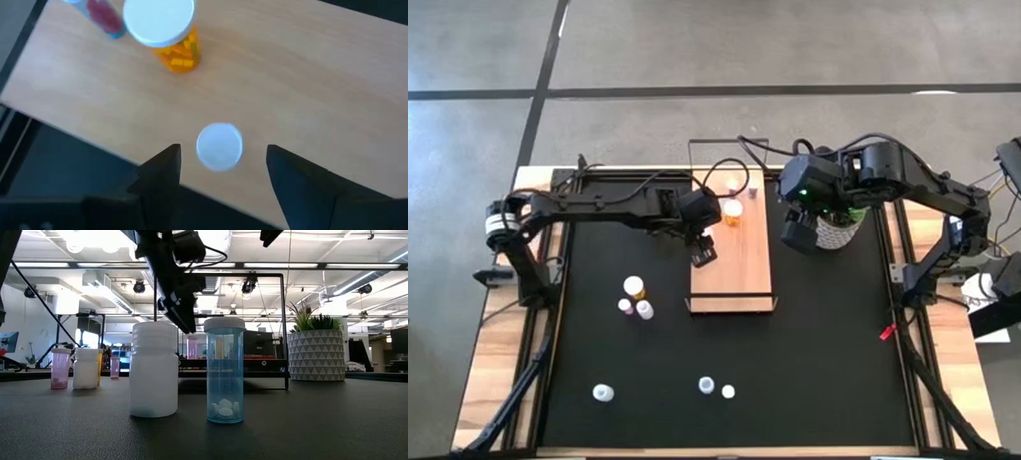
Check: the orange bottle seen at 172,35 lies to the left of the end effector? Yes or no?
Yes
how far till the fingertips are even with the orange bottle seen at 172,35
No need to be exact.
Around 4 centimeters forward.
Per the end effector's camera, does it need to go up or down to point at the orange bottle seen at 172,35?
Direction: up.
